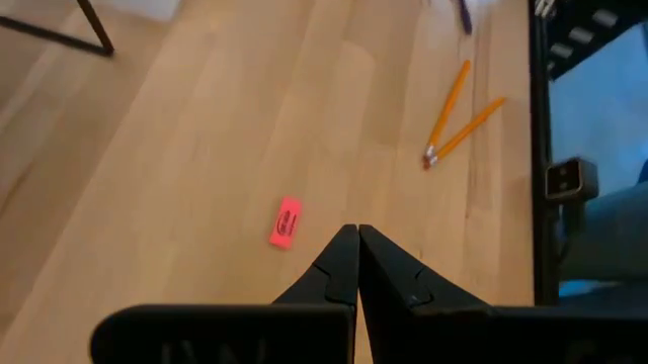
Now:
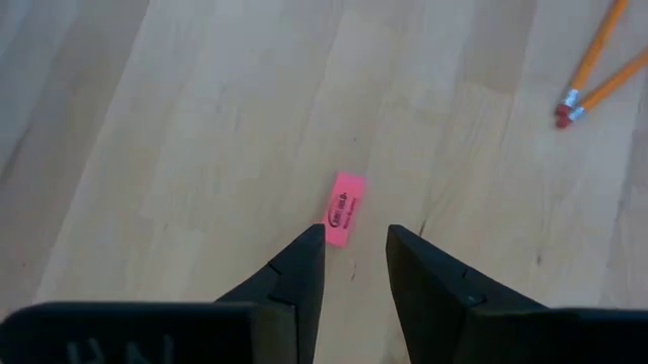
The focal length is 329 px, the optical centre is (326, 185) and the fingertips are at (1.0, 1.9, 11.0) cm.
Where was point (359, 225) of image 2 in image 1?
[299, 234]
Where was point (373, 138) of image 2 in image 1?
[307, 174]
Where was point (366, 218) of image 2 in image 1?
[303, 229]
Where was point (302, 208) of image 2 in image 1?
[256, 223]
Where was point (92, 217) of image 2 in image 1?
[85, 234]
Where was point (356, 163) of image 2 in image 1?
[296, 191]
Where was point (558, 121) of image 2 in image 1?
[425, 165]
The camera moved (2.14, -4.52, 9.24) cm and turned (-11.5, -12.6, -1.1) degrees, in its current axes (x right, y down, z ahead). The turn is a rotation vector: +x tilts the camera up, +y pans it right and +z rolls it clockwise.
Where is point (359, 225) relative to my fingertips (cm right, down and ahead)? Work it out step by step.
Match in image 1: (299, 234)
Lens distortion: small
Without the rotation = (299, 234) rotated by (11.5, 12.6, 1.1) degrees = (372, 168)
Shift in y = 168 - 225 = -57 px
Pixels from centre = 168 - 185 = -17 px
Depth = (focal length × move down - pixels from centre × move ahead) / shift = (329 × (-4.52) - (-17) × 9.24) / (-57) = (-1487.08 - (-157.08)) / (-57) = -1330 / (-57) = 23.3 cm
Right of the camera = (x - centre x) × depth / focal length = (359 - 326) × 23.3 / 329 = 2.3 cm
Down from the camera = (y - centre y) × depth / focal length = (225 - 185) × 23.3 / 329 = 2.8 cm
Offset = (right, down, depth) - fingertips = (2.3, 2.8, 23.3) - (1.0, 1.9, 11.0) = (1.3, 0.9, 12.3) cm
Between the fingers? no
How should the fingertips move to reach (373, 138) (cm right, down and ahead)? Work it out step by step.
Match in image 1: (307, 174)
Lens distortion: small
Without the rotation = (307, 174) rotated by (11.5, 12.6, 1.1) degrees = (381, 106)
Shift in y = 106 - 138 = -32 px
Pixels from centre = 106 - 185 = -79 px
Depth = (focal length × move down - pixels from centre × move ahead) / shift = (329 × (-4.52) - (-79) × 9.24) / (-32) = (-1487.08 - (-729.96)) / (-32) = -757.12 / (-32) = 23.7 cm
Right of the camera = (x - centre x) × depth / focal length = (373 - 326) × 23.7 / 329 = 3.4 cm
Down from the camera = (y - centre y) × depth / focal length = (138 - 185) × 23.7 / 329 = -3.4 cm
Offset = (right, down, depth) - fingertips = (3.4, -3.4, 23.7) - (1.0, 1.9, 11.0) = (2.4, -5.3, 12.7) cm
Between the fingers? no
